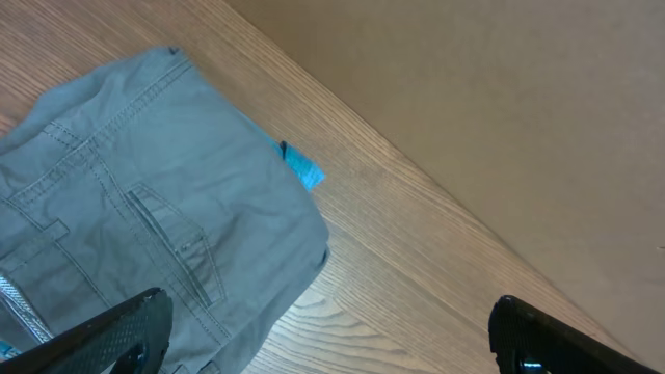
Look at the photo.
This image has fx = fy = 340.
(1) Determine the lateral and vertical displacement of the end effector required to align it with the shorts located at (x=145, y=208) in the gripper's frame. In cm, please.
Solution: 16.2 to the left / 7.1 down
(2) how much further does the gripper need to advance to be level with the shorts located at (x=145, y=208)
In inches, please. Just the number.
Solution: 7.1
